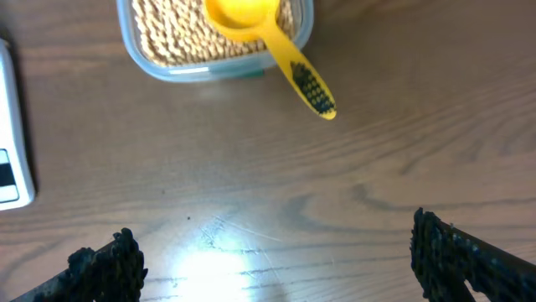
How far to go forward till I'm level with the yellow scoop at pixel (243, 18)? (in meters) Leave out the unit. 0.196
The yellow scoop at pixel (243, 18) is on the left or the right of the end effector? left
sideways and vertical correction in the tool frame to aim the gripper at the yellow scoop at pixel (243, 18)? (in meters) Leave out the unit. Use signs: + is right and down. (-0.021, -0.077)
